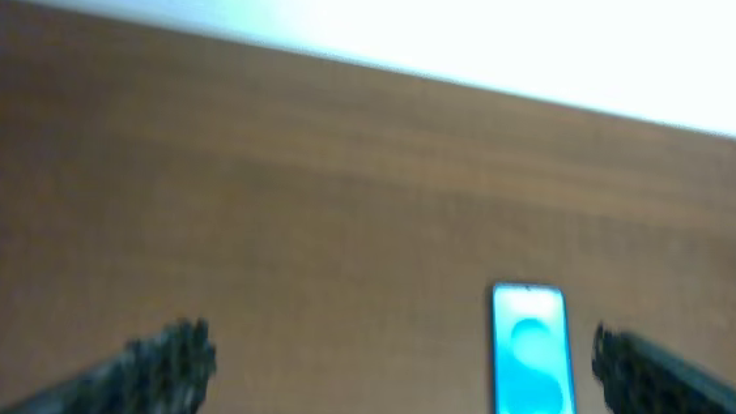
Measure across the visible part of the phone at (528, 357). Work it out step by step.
True span: about 7.5 cm
Endpoints: (494, 359), (569, 356)
Apparent span = sqrt((569 - 494)^2 + (359 - 356)^2) = 75 px
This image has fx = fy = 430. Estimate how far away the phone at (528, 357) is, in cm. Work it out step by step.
Distance from the camera = focal length * true span / apparent span = 430 * 7.5 / 75 = 43.0 cm
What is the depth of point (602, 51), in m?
0.465
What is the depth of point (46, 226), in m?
0.385
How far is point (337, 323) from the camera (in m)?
0.393
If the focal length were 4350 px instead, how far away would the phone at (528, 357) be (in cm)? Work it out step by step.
Distance from the camera = focal length * true span / apparent span = 4350 * 7.5 / 75 = 435.0 cm
